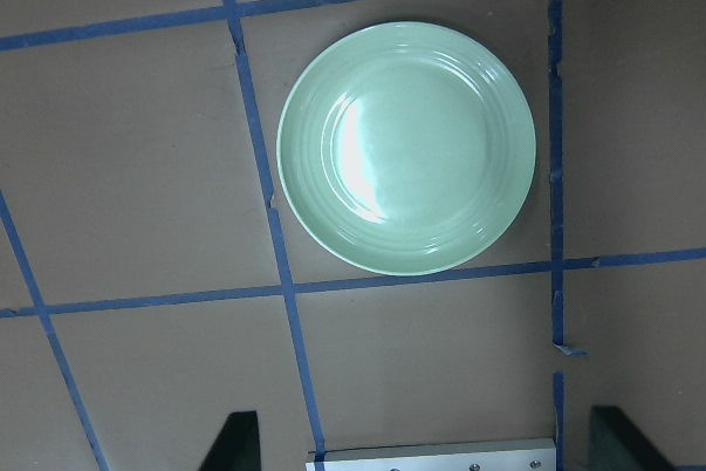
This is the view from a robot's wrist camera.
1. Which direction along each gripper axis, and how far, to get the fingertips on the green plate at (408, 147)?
Right 1.2 centimeters / up 9.2 centimeters / forward 28.8 centimeters.
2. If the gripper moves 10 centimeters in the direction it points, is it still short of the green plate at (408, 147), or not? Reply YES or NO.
YES.
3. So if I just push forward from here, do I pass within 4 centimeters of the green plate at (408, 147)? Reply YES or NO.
NO.
